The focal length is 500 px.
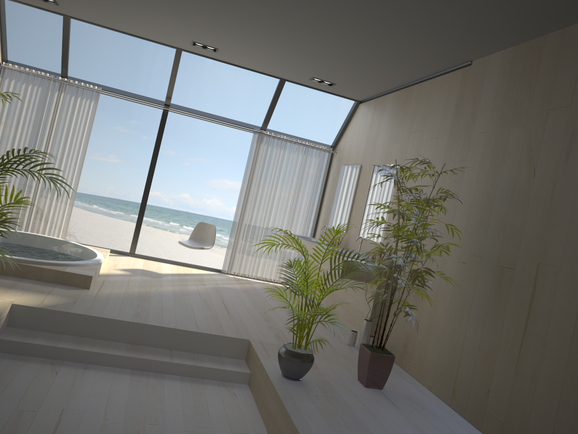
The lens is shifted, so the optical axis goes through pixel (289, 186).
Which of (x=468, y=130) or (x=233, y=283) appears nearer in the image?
(x=468, y=130)

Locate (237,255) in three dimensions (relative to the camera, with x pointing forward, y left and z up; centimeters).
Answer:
(702, 72, -96)

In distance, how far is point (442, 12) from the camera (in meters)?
3.57

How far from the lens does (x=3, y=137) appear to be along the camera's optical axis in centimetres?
624

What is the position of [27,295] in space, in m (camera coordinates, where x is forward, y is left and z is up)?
(4.00, 2.09, -0.87)

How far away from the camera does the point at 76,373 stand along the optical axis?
11.2 ft

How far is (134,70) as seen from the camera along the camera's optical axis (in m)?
16.4

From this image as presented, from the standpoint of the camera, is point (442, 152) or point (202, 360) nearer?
point (202, 360)

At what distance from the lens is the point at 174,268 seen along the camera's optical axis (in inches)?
260

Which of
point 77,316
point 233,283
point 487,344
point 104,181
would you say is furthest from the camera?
point 104,181

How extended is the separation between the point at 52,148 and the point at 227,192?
1090 cm

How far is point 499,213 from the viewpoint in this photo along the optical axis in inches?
141

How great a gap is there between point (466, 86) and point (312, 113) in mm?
13177

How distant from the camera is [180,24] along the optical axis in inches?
206

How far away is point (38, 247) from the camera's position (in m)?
5.87

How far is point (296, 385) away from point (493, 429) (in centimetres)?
129

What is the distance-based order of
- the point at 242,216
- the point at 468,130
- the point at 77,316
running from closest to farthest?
1. the point at 77,316
2. the point at 468,130
3. the point at 242,216

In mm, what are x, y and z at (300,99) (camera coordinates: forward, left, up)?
(17448, -384, 3063)

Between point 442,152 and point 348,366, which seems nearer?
point 348,366

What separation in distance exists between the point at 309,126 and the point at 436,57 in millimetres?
12945

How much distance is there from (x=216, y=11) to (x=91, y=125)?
2.83 m

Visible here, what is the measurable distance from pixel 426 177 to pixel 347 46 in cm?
145

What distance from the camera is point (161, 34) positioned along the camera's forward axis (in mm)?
5794
